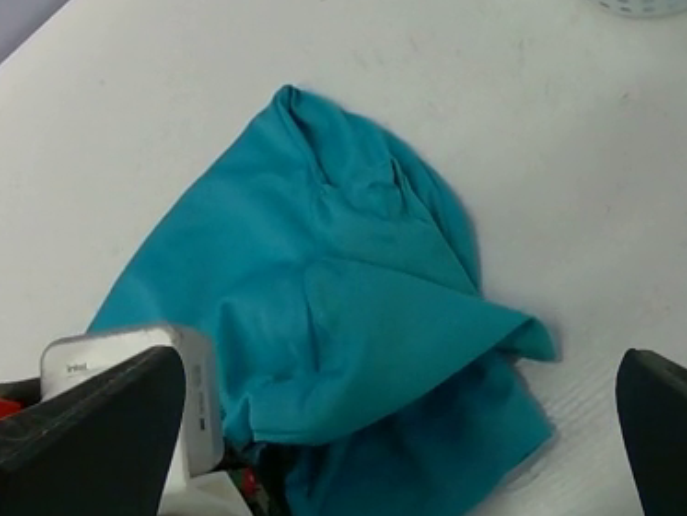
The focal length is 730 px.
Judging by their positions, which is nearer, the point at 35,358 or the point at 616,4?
the point at 616,4

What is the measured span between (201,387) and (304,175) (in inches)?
9.30

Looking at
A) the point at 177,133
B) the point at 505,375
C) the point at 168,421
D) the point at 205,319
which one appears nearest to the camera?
the point at 168,421

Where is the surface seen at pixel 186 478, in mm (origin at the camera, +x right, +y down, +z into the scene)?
(-42, 59, 199)

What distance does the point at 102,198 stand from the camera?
503 millimetres

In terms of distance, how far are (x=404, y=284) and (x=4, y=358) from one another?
0.307 m

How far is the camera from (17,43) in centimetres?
58.5

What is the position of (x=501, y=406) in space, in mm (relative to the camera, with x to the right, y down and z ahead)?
(75, 70, 339)

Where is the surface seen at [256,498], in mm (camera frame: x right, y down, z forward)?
(-26, 73, 223)

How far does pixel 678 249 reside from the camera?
1.073ft

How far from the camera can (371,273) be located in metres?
0.357

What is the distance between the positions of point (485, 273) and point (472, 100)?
9.8 centimetres

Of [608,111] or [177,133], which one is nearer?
[608,111]

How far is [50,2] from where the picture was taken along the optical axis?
570 mm

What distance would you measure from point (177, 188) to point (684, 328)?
0.313 metres

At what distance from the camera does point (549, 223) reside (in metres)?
0.358

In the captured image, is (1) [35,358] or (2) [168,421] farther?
(1) [35,358]

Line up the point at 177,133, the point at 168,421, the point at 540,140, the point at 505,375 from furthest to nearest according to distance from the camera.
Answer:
1. the point at 177,133
2. the point at 540,140
3. the point at 505,375
4. the point at 168,421

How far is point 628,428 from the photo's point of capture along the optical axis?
0.136 meters

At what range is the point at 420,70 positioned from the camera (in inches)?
16.28

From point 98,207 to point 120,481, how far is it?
40.9 cm

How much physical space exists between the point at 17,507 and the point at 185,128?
41.5 centimetres

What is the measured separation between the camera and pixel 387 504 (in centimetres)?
35.3
